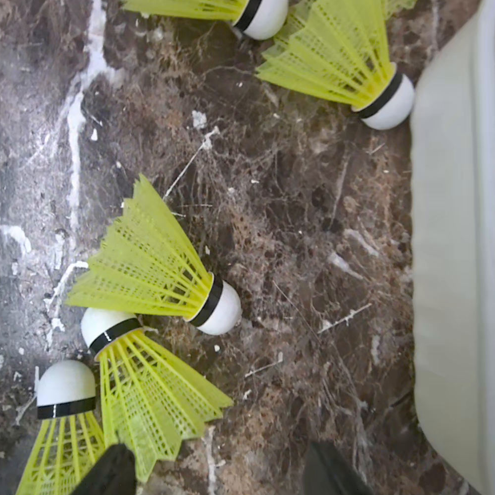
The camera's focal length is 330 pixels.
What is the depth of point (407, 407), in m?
0.20
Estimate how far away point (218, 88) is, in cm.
18.7
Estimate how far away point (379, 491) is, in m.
0.20
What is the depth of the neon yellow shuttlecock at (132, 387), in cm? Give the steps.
Actual size ≈ 6.5 cm
Endpoints: (84, 339), (184, 439)
Size in pixels = √((184 − 84)² + (439 − 339)²) = 141 px
Depth = focal length × actual size ÷ size in pixels = 330 × 6.5 ÷ 141 = 15.2 cm
